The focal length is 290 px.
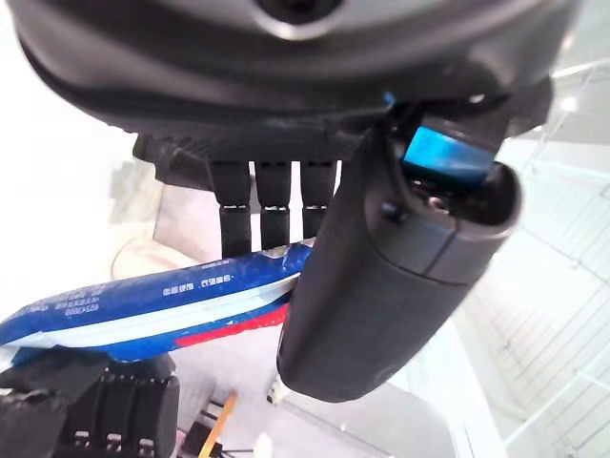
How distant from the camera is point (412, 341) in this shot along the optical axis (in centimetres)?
6.4

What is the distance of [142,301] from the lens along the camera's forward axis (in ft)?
0.324

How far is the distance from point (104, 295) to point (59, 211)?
381mm

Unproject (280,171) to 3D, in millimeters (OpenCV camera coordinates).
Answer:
(-12, -30, 133)

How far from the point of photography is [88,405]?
0.528 feet

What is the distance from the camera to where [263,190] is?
14.2cm

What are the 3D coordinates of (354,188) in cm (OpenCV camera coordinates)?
(0.9, -0.9, 5.6)

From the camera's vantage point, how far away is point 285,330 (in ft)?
0.284

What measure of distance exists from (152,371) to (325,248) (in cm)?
16.7

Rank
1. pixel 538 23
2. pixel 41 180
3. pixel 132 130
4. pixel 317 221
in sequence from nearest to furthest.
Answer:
pixel 538 23 < pixel 132 130 < pixel 317 221 < pixel 41 180

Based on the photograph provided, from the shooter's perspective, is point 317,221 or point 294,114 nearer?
point 294,114

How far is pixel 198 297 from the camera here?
9.8 cm

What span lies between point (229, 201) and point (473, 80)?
11.2 cm

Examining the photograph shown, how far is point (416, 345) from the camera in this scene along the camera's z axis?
66 millimetres

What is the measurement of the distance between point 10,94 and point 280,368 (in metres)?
0.446

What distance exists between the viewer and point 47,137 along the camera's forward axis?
0.340m

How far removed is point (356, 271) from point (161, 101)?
4.8 centimetres

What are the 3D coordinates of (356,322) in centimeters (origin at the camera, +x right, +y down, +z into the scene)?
(1.1, 1.8, 6.2)

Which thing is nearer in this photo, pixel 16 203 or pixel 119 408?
pixel 119 408

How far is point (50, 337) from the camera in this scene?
0.336 ft

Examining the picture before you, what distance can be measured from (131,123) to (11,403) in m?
0.109

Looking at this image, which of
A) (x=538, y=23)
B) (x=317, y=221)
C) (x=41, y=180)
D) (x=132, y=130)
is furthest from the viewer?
(x=41, y=180)
